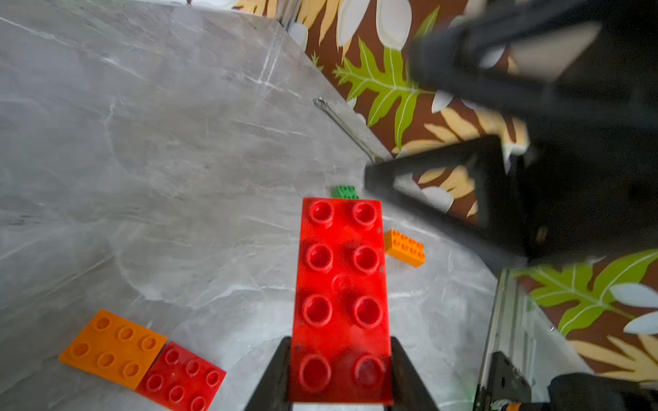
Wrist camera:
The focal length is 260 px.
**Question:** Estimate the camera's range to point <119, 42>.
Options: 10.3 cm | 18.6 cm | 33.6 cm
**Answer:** 33.6 cm

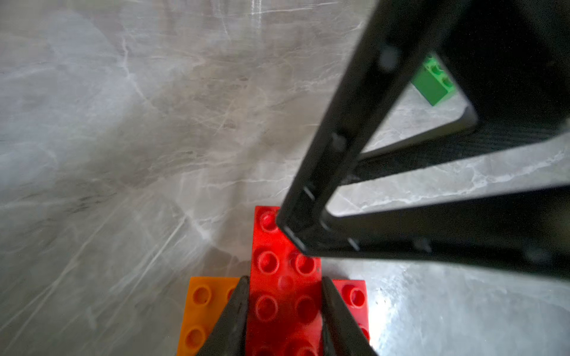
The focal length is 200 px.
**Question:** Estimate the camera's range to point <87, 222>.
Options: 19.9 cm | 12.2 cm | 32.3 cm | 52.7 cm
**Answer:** 12.2 cm

